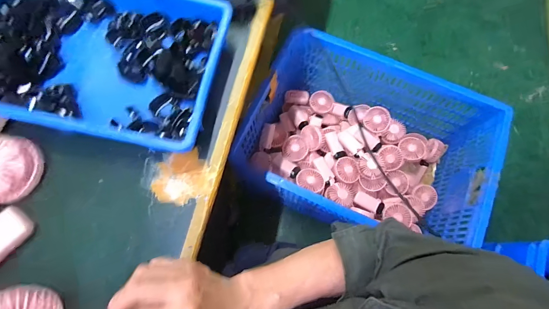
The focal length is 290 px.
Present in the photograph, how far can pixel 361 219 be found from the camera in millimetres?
733

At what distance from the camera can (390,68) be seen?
905mm

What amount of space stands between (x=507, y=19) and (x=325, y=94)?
3.523 ft

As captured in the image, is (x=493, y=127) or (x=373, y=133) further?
(x=373, y=133)

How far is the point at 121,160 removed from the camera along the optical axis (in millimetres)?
441

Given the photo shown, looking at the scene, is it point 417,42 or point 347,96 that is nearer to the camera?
point 347,96

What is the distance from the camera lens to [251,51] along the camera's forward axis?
507 mm

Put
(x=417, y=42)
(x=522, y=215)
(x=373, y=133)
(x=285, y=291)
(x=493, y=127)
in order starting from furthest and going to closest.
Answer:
(x=417, y=42) → (x=522, y=215) → (x=373, y=133) → (x=493, y=127) → (x=285, y=291)

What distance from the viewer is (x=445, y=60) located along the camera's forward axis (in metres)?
1.351

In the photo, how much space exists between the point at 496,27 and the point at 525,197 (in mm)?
868

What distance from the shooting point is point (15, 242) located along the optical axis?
419 millimetres

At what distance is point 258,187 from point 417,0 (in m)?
1.222

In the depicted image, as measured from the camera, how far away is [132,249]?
42.3 cm

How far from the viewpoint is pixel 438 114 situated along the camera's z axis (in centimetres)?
92.8

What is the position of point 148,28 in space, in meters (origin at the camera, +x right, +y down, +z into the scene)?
(-0.210, -0.209, 0.492)

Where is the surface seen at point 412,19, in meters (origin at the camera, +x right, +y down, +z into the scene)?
(0.676, -0.661, 1.400)

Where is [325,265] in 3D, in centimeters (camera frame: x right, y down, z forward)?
(6.1, 13.3, 35.3)

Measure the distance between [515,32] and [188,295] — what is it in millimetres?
1804

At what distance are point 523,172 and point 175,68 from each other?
53.00 inches

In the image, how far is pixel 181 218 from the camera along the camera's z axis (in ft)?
1.392

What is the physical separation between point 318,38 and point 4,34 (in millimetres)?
744

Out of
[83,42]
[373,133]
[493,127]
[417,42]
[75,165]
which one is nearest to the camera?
[75,165]

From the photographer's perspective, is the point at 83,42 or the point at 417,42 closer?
the point at 83,42
